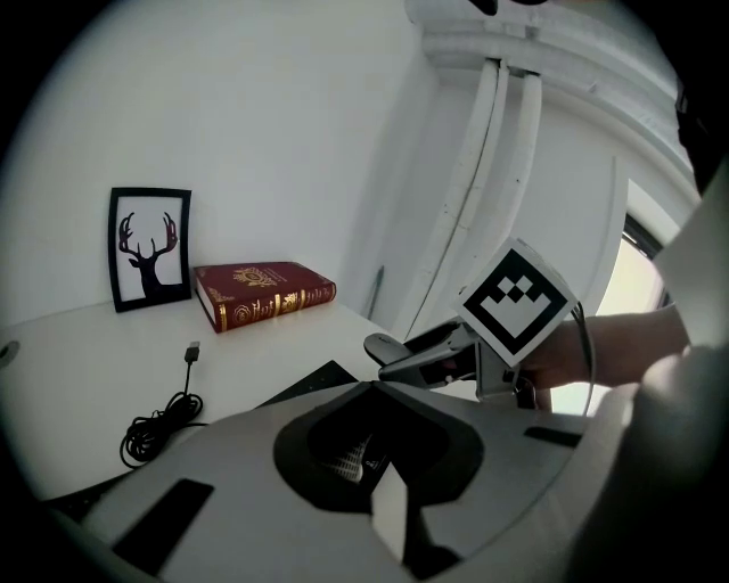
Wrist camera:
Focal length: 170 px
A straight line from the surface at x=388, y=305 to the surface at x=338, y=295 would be 32.6 cm long.
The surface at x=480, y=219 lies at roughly 51.0 cm from the camera.
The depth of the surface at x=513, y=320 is 8.7 cm.
